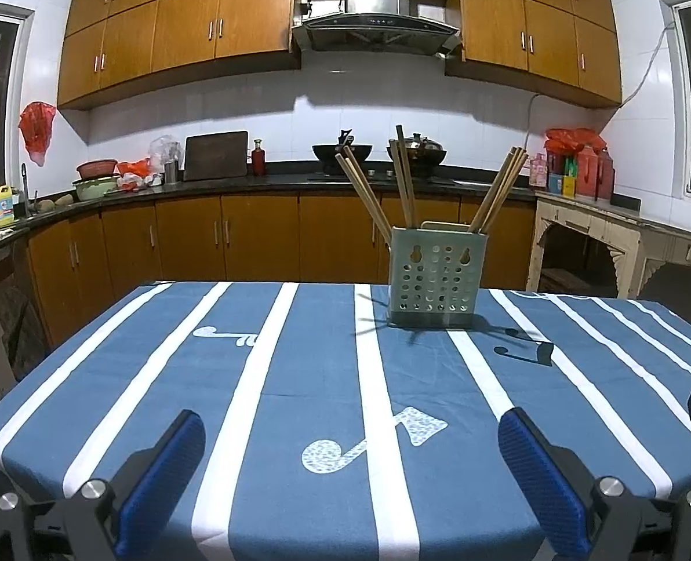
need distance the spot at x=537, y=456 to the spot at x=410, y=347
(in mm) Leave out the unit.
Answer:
365
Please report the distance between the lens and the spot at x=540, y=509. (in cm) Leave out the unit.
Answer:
7.4
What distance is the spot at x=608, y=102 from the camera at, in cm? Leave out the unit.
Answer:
159.2
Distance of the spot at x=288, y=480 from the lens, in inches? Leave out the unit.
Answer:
9.4
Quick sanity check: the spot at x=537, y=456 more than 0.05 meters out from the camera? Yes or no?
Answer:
yes
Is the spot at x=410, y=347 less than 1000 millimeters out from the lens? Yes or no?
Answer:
yes
